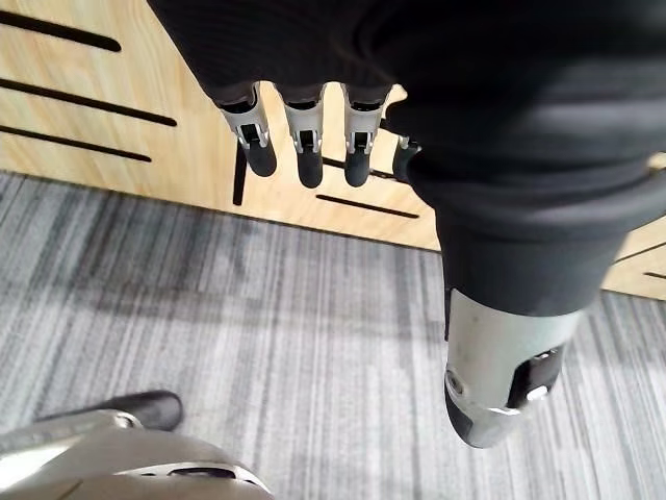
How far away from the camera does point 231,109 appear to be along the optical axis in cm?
12.5

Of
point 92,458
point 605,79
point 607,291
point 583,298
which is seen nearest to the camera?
point 605,79

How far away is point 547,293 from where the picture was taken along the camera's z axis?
6.4 centimetres

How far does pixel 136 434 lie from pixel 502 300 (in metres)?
0.20

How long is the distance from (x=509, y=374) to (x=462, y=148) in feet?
0.19

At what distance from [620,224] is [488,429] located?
6.7 centimetres

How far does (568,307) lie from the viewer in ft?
0.22

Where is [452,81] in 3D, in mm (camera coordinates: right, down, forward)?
(17, -28, 49)

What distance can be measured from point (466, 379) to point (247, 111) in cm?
12.5

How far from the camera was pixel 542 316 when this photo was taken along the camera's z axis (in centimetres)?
6.8

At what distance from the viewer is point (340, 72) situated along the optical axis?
0.261 feet

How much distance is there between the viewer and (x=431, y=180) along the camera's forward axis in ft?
0.21

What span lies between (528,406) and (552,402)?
0.74 metres

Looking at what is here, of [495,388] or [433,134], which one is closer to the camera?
[433,134]

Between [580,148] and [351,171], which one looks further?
[351,171]

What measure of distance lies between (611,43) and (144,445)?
21.1 cm

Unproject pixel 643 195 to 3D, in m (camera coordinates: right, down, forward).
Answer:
(0.052, -0.011, 0.054)

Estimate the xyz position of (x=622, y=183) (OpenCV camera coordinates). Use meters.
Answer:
(0.047, -0.013, 0.052)

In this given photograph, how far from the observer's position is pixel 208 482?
4.93 inches

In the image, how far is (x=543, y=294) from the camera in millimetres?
65

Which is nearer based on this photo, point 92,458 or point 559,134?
point 559,134

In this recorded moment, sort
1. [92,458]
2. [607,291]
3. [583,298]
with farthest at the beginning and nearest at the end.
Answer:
[607,291], [92,458], [583,298]

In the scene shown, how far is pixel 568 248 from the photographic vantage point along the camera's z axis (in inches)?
2.33
